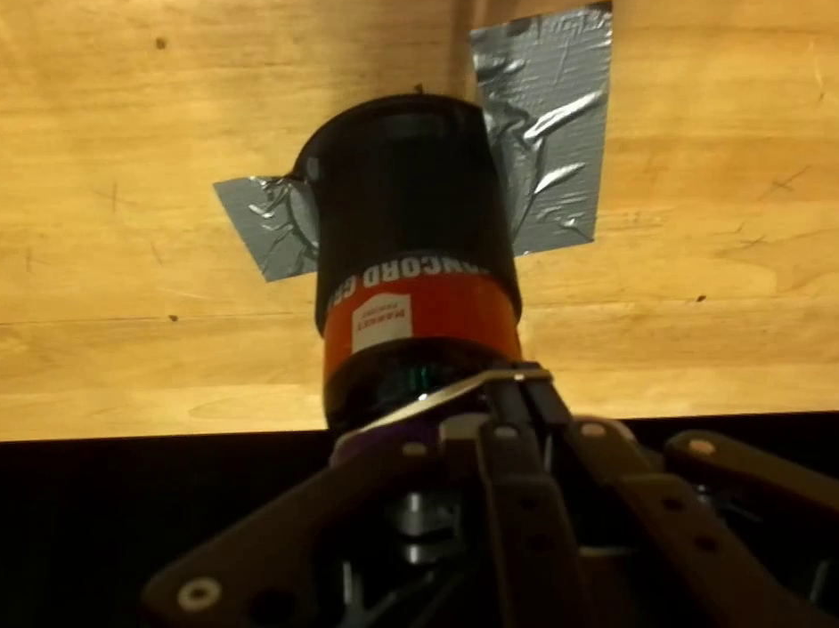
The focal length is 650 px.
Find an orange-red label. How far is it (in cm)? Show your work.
Pixel: (426, 295)
Opposite edges: (326, 322), (509, 302)
Apparent span = √((509 - 326)² + (322 - 302)²) = 184 px
True span ≈ 6.3 cm
Depth = focal length · true span / apparent span = 650 · 6.3 / 184 = 22.3 cm
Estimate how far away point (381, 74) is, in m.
0.240
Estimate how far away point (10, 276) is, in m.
0.329
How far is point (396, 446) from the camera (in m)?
0.119
